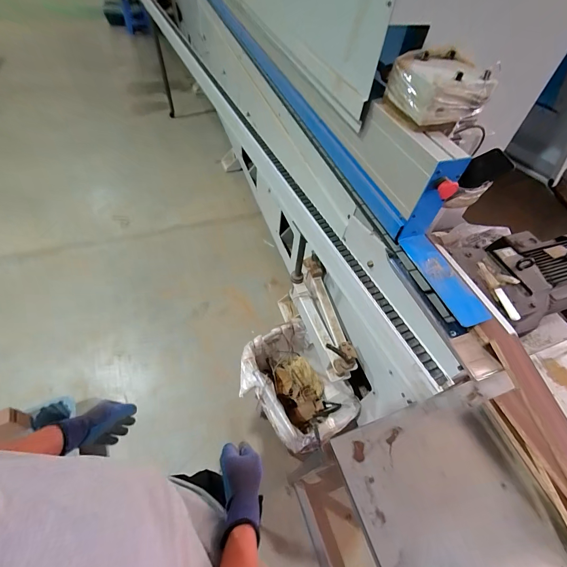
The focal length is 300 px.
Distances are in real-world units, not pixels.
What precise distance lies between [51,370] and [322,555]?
58.54 inches

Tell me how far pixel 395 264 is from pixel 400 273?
28mm

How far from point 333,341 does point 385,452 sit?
0.449 metres

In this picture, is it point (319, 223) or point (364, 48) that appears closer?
point (319, 223)

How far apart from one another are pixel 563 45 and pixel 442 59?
440mm

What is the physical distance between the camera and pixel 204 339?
1.663m

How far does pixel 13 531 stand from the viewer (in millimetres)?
165

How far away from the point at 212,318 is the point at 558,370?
4.831 feet

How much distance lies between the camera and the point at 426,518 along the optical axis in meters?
0.553

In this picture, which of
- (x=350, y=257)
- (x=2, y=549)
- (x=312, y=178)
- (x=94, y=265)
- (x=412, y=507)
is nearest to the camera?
(x=2, y=549)

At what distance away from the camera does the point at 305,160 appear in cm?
159.1

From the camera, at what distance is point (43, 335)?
1.603 m

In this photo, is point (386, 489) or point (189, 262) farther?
point (189, 262)

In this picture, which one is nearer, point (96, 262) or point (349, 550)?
point (349, 550)

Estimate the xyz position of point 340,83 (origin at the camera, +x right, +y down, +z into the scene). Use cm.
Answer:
(17.9, -62.8, 94.0)

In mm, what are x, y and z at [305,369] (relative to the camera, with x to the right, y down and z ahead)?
(102, 397, 1388)

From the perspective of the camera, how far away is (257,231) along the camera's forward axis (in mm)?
2143

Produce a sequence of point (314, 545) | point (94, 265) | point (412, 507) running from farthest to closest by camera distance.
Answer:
point (94, 265), point (314, 545), point (412, 507)

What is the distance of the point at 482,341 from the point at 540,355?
0.282m

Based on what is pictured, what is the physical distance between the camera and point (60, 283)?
1802 millimetres

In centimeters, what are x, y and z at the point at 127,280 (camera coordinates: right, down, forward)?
(-96.4, -2.1, 185.1)

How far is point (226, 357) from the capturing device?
5.173 ft

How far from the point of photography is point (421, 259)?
29.19 inches
